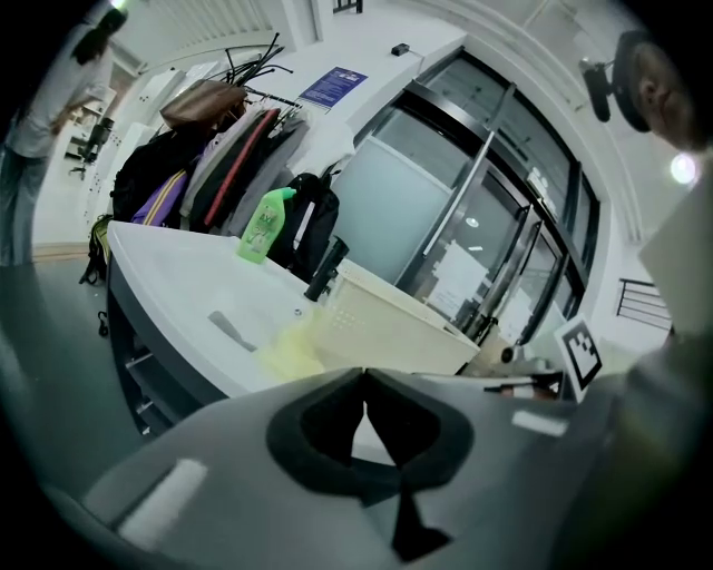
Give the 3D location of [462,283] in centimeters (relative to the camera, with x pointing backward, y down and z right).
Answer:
(-130.6, -0.8, 87.2)

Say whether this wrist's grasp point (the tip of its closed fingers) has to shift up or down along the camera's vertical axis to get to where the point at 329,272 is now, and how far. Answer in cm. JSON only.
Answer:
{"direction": "up", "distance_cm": 8.6}

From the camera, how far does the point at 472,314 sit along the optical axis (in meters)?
1.352

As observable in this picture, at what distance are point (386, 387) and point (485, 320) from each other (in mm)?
1696

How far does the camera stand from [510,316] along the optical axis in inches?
53.30

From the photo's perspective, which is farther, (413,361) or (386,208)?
(386,208)

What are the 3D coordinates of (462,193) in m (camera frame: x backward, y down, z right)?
(-1.133, -0.737, 0.823)

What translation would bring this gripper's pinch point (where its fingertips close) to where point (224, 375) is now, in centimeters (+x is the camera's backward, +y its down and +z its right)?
(-1.4, 3.6, -14.0)

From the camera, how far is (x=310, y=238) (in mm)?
664

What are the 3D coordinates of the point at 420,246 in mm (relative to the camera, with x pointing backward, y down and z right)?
(-1272, -300, 474)

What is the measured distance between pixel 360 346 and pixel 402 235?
116.8 cm

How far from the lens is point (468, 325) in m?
1.349

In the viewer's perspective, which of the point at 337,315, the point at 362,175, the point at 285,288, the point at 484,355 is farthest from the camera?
the point at 484,355

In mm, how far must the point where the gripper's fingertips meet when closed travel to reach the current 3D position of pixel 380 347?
191

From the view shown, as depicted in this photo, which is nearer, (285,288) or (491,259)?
(285,288)

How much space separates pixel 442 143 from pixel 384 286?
1.697 meters

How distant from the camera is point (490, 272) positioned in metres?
1.313

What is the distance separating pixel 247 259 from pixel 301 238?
0.288 m

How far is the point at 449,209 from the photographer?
1161 mm

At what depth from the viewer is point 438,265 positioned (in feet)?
4.182

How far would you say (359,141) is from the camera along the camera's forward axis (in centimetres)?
112.7

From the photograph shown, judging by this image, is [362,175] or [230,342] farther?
[362,175]

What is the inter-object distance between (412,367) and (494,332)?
1559 mm

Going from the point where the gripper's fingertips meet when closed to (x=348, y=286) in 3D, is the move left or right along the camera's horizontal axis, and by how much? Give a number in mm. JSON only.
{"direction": "left", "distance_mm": 27}

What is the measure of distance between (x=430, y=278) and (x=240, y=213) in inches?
51.37

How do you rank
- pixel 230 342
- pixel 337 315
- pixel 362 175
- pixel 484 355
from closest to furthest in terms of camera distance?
1. pixel 230 342
2. pixel 337 315
3. pixel 362 175
4. pixel 484 355

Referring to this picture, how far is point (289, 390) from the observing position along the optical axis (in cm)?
6.7
